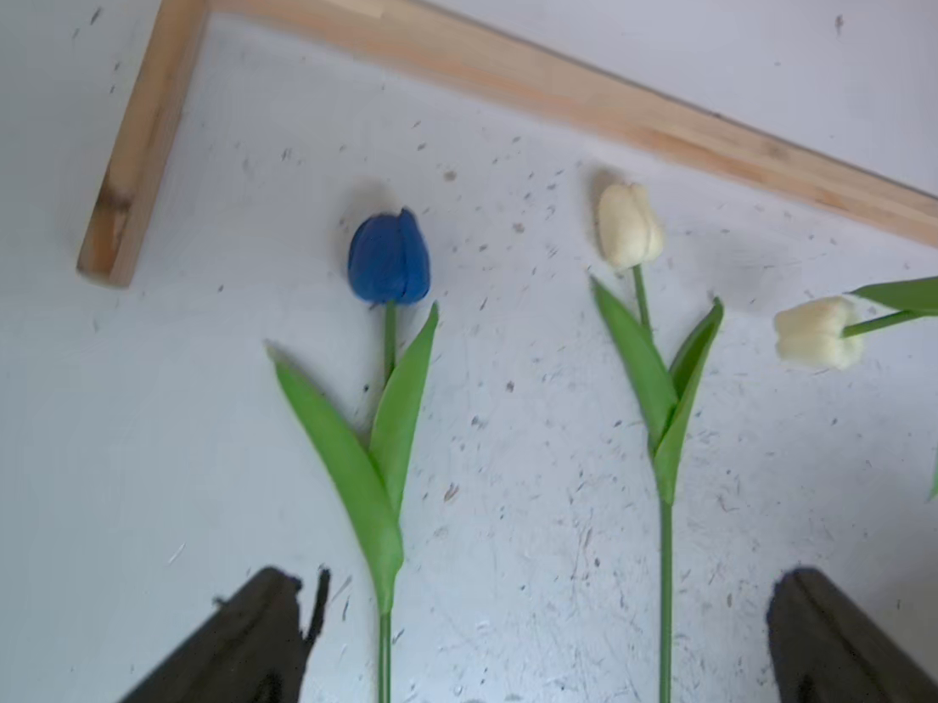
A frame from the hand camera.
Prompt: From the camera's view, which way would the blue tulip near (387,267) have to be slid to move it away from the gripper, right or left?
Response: left

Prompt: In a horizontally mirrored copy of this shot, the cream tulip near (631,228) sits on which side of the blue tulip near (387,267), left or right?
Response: left

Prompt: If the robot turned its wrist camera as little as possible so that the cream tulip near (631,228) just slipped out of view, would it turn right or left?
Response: left

